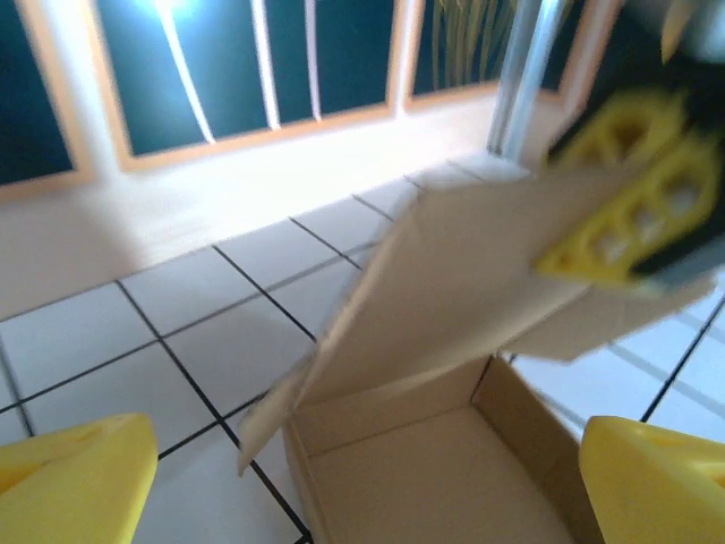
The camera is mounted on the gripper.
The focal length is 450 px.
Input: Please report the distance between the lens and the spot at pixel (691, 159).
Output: 11.0 centimeters.
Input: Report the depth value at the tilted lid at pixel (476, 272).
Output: 14.1 centimeters.
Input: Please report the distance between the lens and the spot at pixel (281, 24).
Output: 41.2 centimeters.
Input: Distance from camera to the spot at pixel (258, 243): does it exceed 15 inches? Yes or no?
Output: Yes.
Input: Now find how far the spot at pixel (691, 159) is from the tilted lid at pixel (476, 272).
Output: 6.2 centimeters.
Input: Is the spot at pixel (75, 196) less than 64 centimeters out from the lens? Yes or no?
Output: Yes.
